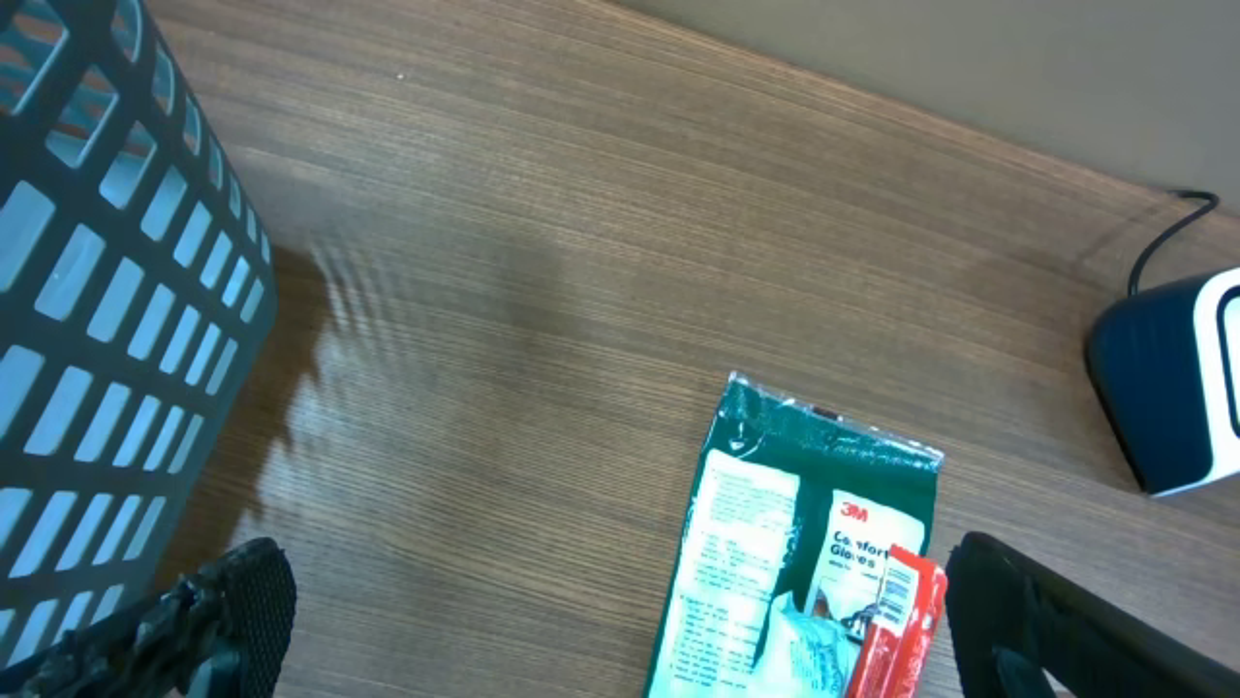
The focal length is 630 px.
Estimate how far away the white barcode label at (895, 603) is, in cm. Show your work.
Physical span ≈ 3.4 cm
Edges: (890, 629), (905, 564)
Span in pixels = sqrt((905 - 890)^2 + (629 - 564)^2) = 67 px
Depth = focal length * physical span / span in pixels = 630 * 3.4 / 67 = 32.0 cm
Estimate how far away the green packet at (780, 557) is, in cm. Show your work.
Physical span ≈ 10.8 cm
Edges: (684, 533), (880, 582)
Span in pixels = sqrt((880 - 684)^2 + (582 - 533)^2) = 202 px
Depth = focal length * physical span / span in pixels = 630 * 10.8 / 202 = 33.7 cm
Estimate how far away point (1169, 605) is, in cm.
36.6
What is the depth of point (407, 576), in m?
0.32
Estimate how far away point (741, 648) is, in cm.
31.4
